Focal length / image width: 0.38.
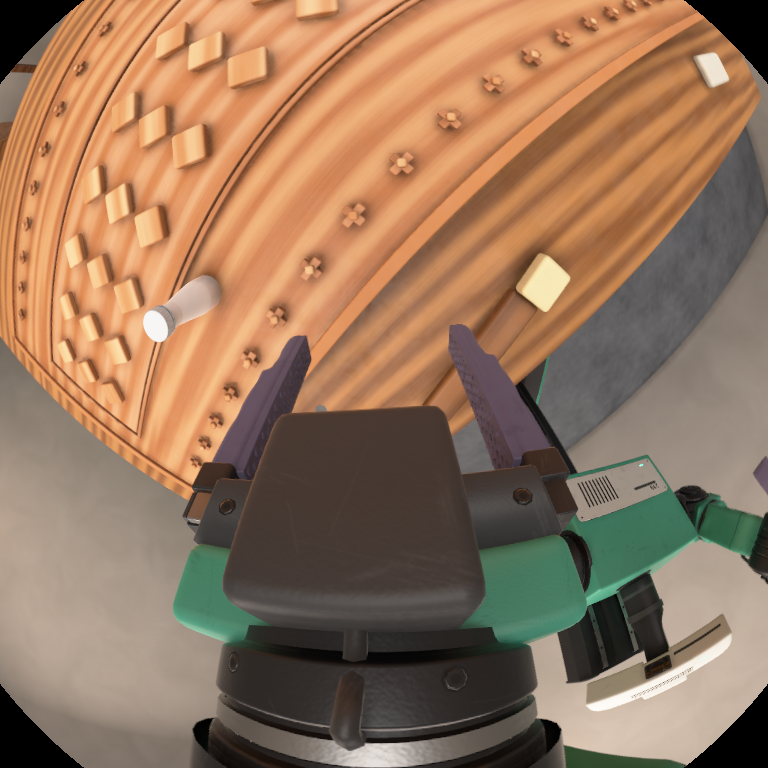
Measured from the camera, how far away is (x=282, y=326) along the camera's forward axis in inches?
12.92

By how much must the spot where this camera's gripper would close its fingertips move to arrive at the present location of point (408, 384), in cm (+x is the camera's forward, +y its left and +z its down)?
(26.1, -3.9, 2.5)

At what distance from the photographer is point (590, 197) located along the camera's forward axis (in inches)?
10.45

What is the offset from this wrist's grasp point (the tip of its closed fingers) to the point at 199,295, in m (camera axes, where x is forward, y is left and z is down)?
(0.101, 0.199, -0.073)

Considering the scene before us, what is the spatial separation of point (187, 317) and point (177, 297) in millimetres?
25

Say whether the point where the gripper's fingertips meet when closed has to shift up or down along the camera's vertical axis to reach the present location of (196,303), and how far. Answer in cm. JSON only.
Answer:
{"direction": "up", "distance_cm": 6.3}

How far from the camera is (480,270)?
334 millimetres

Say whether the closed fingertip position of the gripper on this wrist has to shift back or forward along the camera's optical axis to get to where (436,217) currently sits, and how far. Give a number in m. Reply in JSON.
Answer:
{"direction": "forward", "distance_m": 0.099}

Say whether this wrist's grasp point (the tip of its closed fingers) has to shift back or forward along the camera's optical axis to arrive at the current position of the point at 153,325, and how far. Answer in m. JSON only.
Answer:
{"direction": "forward", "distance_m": 0.050}

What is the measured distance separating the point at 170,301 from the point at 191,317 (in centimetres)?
3.3

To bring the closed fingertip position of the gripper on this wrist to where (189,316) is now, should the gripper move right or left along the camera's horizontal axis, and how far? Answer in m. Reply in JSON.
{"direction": "left", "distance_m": 0.204}

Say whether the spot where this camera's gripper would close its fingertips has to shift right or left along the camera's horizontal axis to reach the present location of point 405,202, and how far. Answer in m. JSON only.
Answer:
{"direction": "right", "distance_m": 0.026}

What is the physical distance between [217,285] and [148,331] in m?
0.11

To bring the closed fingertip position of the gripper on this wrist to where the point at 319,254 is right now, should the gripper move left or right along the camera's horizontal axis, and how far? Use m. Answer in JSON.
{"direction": "left", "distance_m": 0.067}

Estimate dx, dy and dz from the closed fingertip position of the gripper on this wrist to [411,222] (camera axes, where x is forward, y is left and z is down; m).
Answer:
(0.110, -0.032, -0.146)

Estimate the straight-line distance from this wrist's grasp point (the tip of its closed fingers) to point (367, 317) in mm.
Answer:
212

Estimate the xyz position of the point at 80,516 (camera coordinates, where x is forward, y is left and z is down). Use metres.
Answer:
(1.035, 1.997, 0.872)

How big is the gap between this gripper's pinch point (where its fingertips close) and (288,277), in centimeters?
20.1

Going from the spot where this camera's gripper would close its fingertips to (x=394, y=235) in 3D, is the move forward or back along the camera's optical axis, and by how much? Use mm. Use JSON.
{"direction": "forward", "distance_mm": 118}

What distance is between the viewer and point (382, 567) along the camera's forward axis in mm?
28
